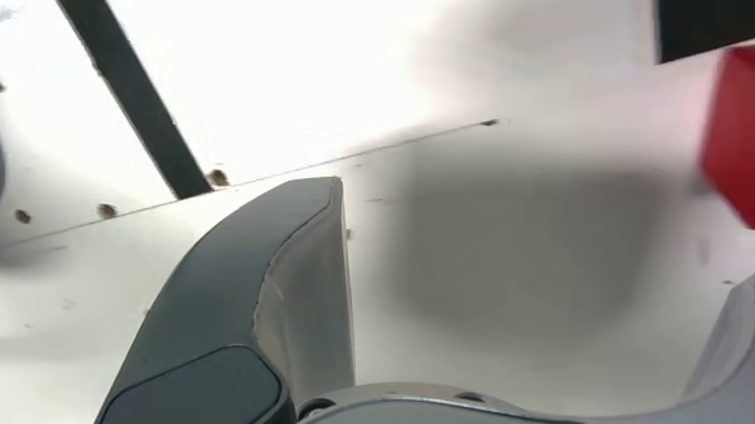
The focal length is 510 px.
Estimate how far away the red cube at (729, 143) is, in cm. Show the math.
Real size ~ 4.7 cm
Endpoints: (729, 49), (729, 203)
Size in pixels = 203 - 49 = 154 px
Distance from the camera = focal length * real size / size in pixels = 510 * 4.7 / 154 = 15.6 cm
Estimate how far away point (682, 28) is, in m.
0.151
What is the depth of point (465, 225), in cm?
20.5
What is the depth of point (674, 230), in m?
0.187
